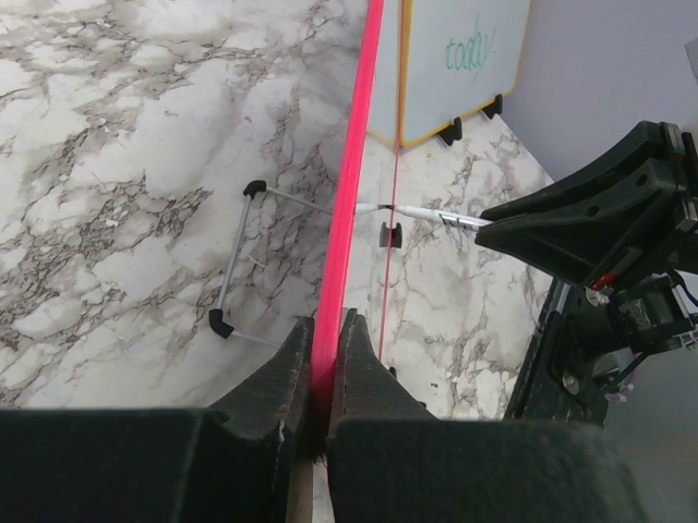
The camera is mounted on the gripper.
Pixel <554, 326>: more than 100 cm from the lens or not? True or false?
=> False.
Which one is farther, camera-wise: pixel <305, 44> or pixel <605, 195>?
=> Farther: pixel <305, 44>
Of pixel <81, 366> and pixel <497, 464>, which one is farther from the camera?
=> Pixel <81, 366>, it's more distant.
Which of the two, pixel <467, 68> or pixel <63, 100>, is further from the camera?
=> The more distant is pixel <467, 68>.
how far is it pixel <305, 44> to pixel <497, 464>
=> 61.7 cm or so.
distance from pixel <605, 195> to pixel <467, 68>?
=> About 41.4 cm apart.
Can you estimate how far pixel <554, 326> is from pixel <63, 100>?
=> Just about 59.4 cm.
